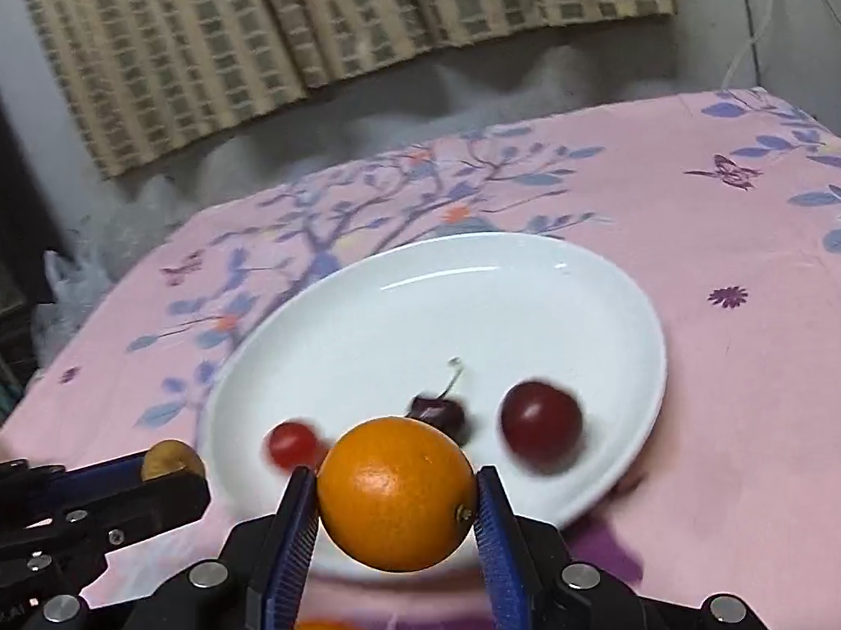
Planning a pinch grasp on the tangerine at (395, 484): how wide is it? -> around 4 cm
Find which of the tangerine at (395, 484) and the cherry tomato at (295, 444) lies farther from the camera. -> the cherry tomato
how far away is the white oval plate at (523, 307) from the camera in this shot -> around 31 cm
